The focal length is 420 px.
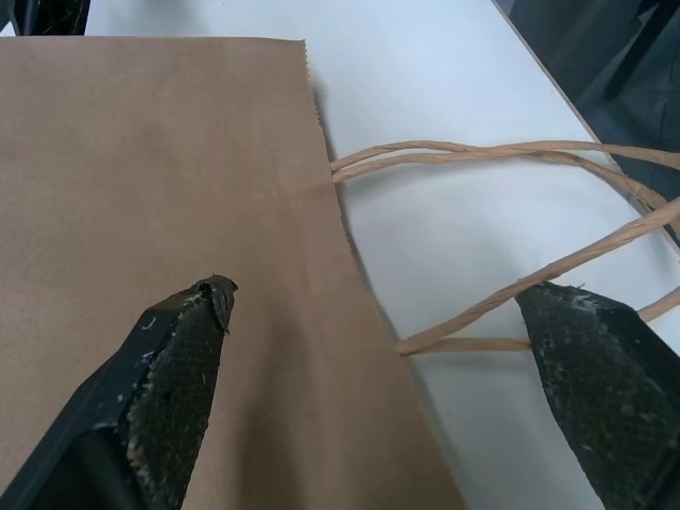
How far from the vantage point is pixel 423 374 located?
0.385 ft

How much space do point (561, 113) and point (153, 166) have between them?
13.5 cm

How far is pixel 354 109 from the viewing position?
0.544 feet

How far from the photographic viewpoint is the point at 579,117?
141 mm

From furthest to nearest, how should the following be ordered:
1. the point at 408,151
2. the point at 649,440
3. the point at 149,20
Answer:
the point at 149,20
the point at 408,151
the point at 649,440

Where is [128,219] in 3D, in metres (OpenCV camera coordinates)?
(-0.063, -0.011, 0.125)

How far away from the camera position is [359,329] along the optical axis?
0.12 meters

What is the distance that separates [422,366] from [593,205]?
7.4 cm

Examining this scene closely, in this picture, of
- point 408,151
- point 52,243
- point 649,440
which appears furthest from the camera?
point 408,151

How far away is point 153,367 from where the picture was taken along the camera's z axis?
0.06 meters

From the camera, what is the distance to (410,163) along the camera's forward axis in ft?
0.49

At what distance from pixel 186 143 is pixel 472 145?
97 mm

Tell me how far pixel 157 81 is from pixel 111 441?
0.12m

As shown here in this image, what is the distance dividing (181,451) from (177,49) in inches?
5.08

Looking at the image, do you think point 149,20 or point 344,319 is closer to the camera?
point 344,319

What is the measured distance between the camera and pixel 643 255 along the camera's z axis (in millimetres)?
121

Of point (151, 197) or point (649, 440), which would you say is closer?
point (649, 440)

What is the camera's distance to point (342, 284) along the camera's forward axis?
0.427 feet

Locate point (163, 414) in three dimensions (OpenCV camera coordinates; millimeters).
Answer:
(-28, 25, 66)

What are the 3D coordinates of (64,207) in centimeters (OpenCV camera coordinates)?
(-8.0, -1.4, 12.1)

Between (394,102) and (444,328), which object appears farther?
(394,102)

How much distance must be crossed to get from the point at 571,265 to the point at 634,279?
0.060 feet

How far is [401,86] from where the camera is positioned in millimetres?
163
